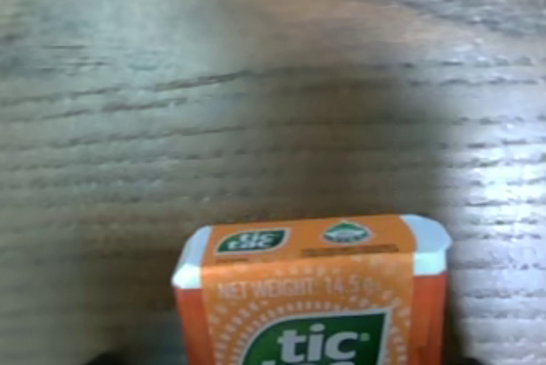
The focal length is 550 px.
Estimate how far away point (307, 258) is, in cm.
7.6
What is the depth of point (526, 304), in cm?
9.4
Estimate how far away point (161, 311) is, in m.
0.095
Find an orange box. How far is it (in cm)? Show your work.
Position in the image: (311, 296)
Opposite edges: (189, 353), (440, 353)
Size in pixels = 440 − 189 = 251 px
Physical size ≈ 3.7 cm
Distance from the camera = focal length × physical size / size in pixels = 550 × 3.7 / 251 = 8.1 cm
